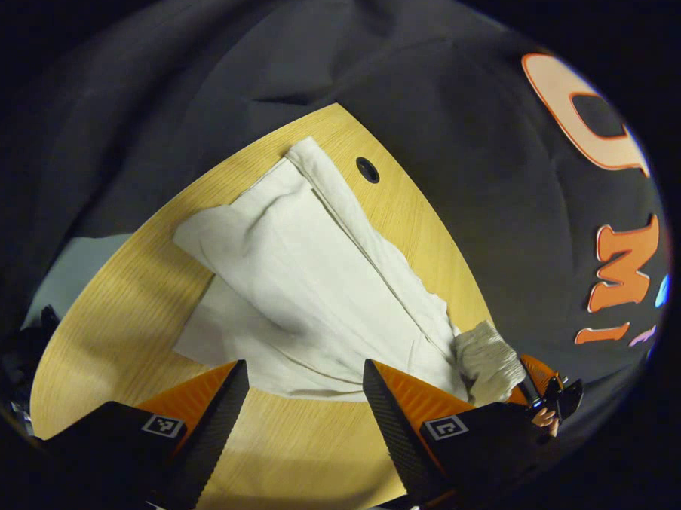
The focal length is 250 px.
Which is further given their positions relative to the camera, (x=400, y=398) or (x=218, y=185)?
(x=218, y=185)

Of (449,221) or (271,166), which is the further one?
(449,221)

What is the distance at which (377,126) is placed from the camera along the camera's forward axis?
1.412 feet

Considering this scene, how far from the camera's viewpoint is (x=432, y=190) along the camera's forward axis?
0.510 m

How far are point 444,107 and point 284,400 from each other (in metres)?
0.545

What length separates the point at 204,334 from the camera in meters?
0.145

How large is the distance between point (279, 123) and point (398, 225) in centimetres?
31.9

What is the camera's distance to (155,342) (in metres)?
0.117

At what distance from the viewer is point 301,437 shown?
0.549 ft

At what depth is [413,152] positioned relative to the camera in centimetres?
45.3

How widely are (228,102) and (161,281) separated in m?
0.386

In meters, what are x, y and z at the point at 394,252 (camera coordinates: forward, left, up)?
(0.329, -0.076, 0.004)

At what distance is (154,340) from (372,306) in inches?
9.06

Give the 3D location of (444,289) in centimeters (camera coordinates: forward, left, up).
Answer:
(47.6, -22.4, -8.0)

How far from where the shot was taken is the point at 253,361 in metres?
0.165

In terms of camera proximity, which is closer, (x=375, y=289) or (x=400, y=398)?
(x=400, y=398)

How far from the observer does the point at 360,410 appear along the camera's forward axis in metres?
0.224

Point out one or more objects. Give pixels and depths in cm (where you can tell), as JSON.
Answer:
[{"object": "ribbed elastic waist", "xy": [488, 359]}, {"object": "wooden table", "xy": [126, 306], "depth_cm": 10.9}]
